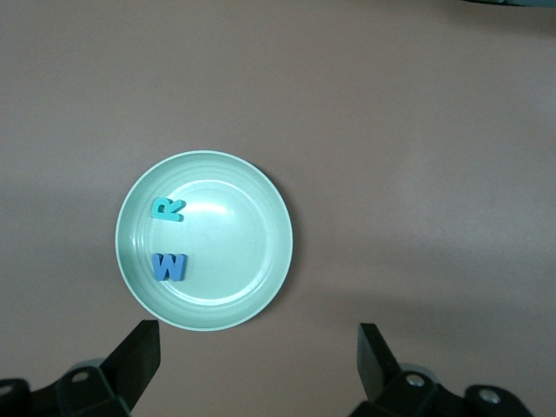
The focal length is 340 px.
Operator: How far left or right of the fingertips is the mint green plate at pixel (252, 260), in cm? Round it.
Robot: Left 2 centimeters.
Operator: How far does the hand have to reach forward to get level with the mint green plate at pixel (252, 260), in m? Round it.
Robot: 0.22 meters.
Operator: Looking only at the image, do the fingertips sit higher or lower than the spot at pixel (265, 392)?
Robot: Higher.
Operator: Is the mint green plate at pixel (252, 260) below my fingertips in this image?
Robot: No.
